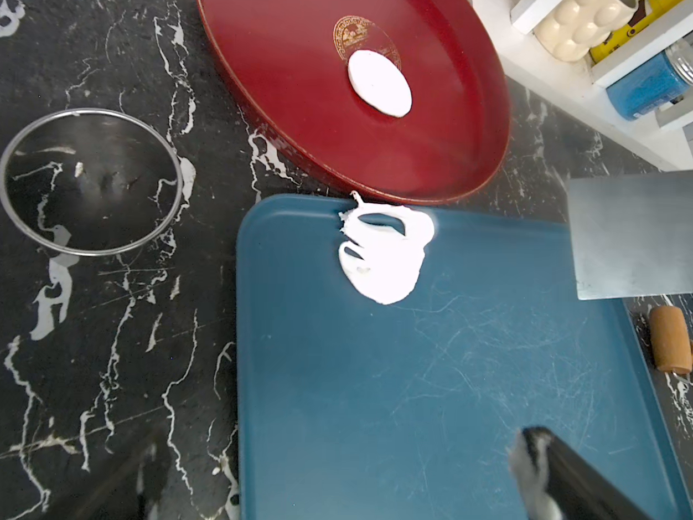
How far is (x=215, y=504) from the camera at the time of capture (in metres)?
0.188

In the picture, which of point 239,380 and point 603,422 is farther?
point 603,422

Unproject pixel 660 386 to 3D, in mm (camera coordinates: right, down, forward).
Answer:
(321, 120, 388)

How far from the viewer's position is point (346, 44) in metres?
0.318

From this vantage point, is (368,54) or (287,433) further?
(368,54)

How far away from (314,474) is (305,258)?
0.115m

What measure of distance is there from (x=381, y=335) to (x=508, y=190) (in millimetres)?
215

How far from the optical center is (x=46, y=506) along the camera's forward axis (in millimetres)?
160

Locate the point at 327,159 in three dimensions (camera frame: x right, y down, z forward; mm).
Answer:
(-14, -71, 273)

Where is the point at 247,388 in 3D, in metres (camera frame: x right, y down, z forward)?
(-0.053, 0.064, 0.204)

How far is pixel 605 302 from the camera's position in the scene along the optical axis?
0.377m

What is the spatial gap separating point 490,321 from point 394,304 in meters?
0.090

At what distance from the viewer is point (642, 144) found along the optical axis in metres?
0.522

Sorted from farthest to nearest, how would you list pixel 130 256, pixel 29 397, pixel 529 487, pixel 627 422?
pixel 627 422 > pixel 130 256 > pixel 29 397 > pixel 529 487

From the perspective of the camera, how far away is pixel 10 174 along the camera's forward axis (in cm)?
16.9

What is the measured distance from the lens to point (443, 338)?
0.894 feet

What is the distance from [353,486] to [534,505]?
0.448ft

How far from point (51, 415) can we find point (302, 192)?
0.569 ft

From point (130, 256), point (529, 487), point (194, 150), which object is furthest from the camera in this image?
point (194, 150)

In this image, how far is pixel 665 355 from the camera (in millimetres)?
382

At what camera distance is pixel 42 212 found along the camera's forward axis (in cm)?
18.6

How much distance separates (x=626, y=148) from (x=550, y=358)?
384mm

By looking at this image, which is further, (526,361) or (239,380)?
(526,361)
